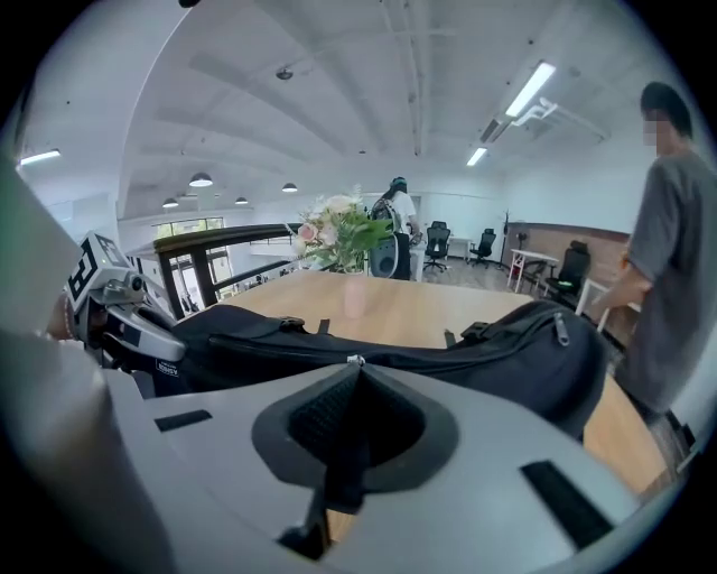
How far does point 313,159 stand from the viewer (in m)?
4.663

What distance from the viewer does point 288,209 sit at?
511.3cm

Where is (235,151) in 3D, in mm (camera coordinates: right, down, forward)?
(-3343, -3554, 3249)

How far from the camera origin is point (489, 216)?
4.118m

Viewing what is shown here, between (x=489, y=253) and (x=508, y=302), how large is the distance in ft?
15.545

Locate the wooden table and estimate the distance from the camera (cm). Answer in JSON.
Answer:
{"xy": [391, 308], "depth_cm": 51.3}

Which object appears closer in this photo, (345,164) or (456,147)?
(456,147)

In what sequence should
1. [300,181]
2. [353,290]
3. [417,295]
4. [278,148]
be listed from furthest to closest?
[300,181] → [278,148] → [417,295] → [353,290]

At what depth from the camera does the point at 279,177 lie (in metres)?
4.791

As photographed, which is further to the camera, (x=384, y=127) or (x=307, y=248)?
(x=384, y=127)

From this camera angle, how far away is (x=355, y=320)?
0.452 meters

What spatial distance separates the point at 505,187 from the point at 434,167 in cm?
225.8

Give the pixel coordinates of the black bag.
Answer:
(527,341)

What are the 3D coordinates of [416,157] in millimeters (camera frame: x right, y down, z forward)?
(1779, -3998, 4495)

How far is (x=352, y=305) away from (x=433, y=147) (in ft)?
18.649

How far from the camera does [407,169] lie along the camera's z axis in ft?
15.389

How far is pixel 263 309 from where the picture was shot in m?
0.494

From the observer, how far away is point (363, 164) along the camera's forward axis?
4765 millimetres

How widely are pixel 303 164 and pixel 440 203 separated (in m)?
4.588
